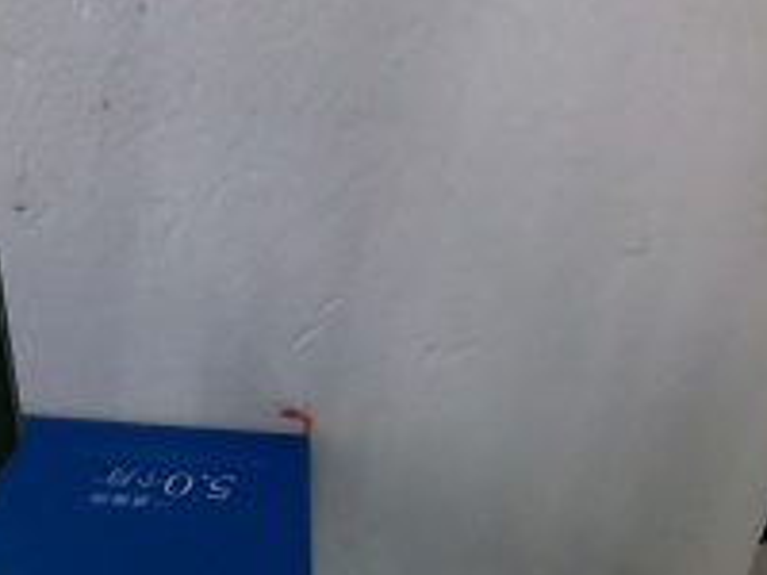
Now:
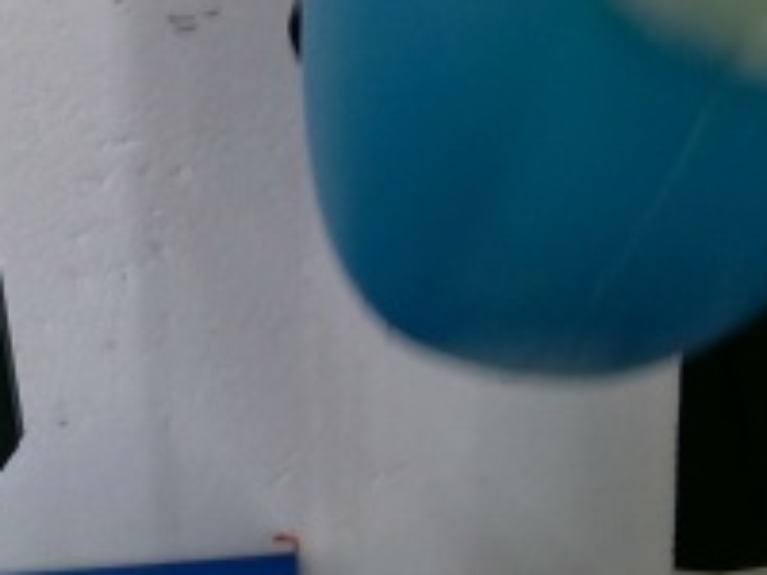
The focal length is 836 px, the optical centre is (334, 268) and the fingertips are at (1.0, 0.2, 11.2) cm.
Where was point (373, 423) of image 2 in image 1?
[443, 279]
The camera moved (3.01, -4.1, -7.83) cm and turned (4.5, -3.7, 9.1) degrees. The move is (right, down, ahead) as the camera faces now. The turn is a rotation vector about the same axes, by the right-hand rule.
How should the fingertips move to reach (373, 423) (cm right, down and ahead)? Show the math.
Same point in image 1: (443, 279)
Lens distortion: small
Without the rotation = (443, 279) rotated by (-4.5, 3.7, -9.1) degrees = (504, 323)
Parallax in x = 504 - 373 = 131 px
Pixels from centre = 504 - 334 = 170 px
Depth = (focal length × move right - pixels from centre × move ahead) / parallax = (836 × 3.01 - 170 × (-7.83)) / 131 = (2516.36 - (-1331.1)) / 131 = 3847.46 / 131 = 29.4 cm
Right of the camera = (x - centre x) × depth / focal length = (373 - 334) × 29.4 / 836 = 1.4 cm
Down from the camera = (y - centre y) × depth / focal length = (423 - 268) × 29.4 / 836 = 5.5 cm
From the fingertips = (right, down, depth) - fingertips = (1.4, 5.5, 29.4) - (1.0, 0.2, 11.2) = (0.4, 5.3, 18.2) cm
If I closed now, would that point be between the fingertips? no
